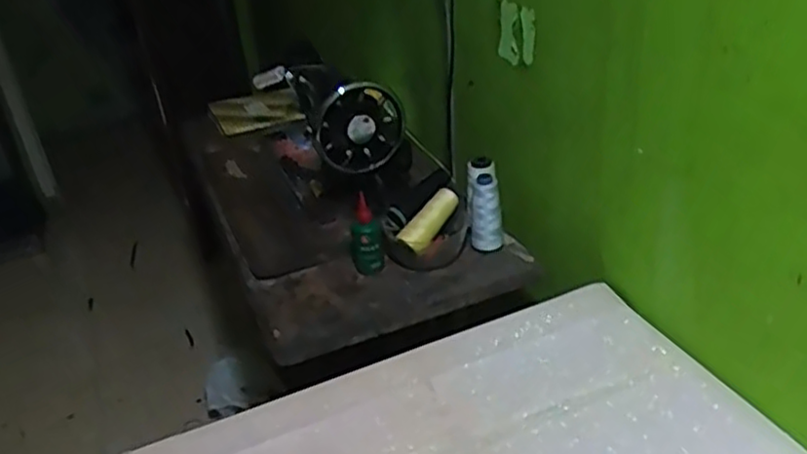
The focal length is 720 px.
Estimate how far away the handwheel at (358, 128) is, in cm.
107.3
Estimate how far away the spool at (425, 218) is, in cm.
104.1
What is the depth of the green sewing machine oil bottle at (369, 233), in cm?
101.1
